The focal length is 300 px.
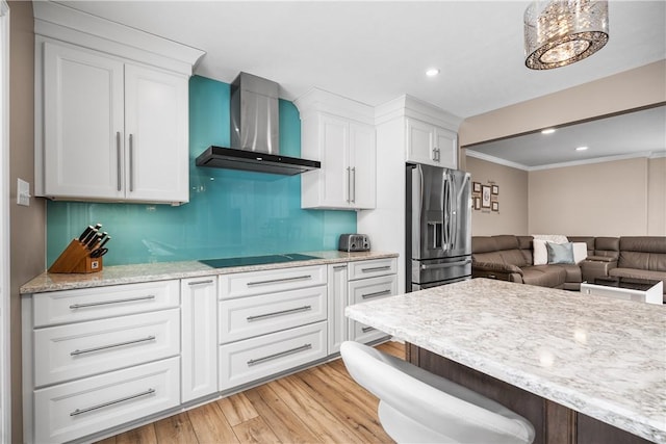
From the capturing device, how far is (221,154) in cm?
209

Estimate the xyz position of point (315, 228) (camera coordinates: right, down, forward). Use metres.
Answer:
(-0.18, 0.07, 3.18)

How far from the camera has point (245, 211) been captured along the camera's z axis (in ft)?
8.84

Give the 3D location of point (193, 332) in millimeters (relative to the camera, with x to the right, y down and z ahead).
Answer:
(-866, 682, 1878)

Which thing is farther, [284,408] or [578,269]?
[578,269]

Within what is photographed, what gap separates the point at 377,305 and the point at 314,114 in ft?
7.19

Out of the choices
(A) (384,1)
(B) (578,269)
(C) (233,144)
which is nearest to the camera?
(A) (384,1)

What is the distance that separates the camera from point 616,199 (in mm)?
5723

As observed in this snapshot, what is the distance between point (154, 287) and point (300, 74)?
1930 mm

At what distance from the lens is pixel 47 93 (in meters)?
1.70

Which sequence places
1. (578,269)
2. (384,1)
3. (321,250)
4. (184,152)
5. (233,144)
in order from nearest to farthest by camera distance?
1. (384,1)
2. (184,152)
3. (233,144)
4. (321,250)
5. (578,269)

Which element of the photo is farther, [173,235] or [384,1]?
[173,235]

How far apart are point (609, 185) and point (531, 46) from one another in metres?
6.38

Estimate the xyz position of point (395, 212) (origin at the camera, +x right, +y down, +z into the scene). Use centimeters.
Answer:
(64, -9, 307)

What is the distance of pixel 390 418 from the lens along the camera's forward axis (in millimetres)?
850

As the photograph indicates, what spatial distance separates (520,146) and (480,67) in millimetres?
3338

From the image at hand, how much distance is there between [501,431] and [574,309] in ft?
2.51

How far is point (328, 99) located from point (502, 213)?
4.90m

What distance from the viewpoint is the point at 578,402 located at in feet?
1.82

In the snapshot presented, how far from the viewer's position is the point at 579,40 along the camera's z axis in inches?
45.1

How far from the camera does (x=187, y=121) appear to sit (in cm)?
215

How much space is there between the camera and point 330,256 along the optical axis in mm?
2803
